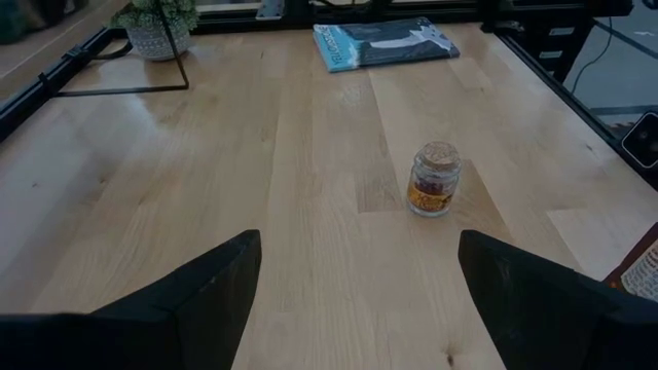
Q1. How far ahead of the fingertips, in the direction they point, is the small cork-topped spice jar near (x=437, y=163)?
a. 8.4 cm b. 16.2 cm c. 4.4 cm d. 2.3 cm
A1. b. 16.2 cm

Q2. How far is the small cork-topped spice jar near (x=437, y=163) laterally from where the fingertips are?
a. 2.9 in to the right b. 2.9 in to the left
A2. a. 2.9 in to the right

